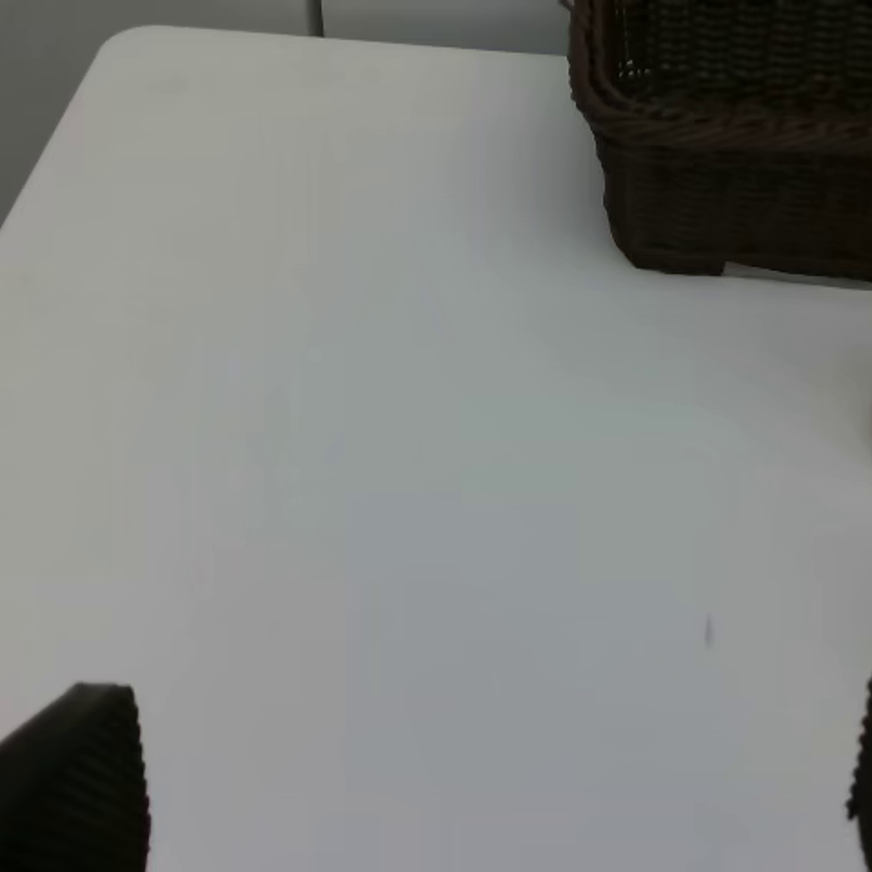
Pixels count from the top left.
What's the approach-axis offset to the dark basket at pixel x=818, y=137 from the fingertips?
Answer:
That'd be 35.6 cm.
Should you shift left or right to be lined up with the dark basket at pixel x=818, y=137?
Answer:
Easy: right.
